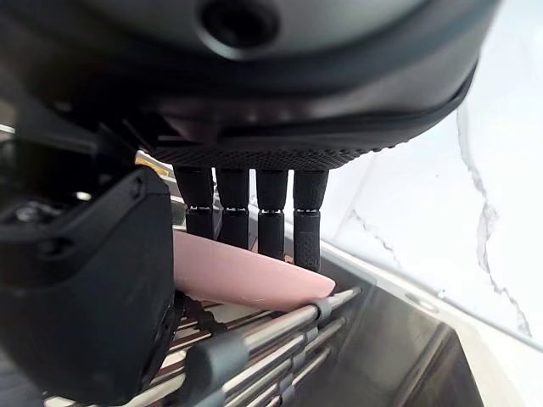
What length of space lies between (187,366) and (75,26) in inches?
3.43

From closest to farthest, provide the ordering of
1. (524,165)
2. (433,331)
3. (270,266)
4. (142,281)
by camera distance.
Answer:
(142,281), (270,266), (433,331), (524,165)

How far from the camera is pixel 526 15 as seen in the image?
11.09 inches

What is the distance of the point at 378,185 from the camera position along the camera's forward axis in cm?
37.7

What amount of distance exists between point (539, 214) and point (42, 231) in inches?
16.10

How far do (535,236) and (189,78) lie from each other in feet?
1.281

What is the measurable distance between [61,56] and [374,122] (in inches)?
2.46

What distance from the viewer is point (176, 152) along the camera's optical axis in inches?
2.92

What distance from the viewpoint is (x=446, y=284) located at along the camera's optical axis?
1.078ft

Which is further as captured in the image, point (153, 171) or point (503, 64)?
point (503, 64)

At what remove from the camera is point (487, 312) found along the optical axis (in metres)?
0.304

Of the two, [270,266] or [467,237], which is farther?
[467,237]

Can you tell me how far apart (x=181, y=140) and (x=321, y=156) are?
42 mm

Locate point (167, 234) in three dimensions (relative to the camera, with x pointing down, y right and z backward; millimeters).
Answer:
(6, -28, -71)

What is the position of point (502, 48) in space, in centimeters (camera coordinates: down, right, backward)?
(-19.3, 27.3, -29.6)

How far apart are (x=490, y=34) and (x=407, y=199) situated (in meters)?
0.216

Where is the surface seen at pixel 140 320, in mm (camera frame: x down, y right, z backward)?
(26, -32, -63)

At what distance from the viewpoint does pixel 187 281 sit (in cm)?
9.3

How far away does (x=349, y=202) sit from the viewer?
1.321 ft

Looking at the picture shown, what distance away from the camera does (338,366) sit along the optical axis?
0.217 metres

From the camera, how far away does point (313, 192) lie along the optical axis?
0.434 feet

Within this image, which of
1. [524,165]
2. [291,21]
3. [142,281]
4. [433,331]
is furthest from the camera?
[524,165]
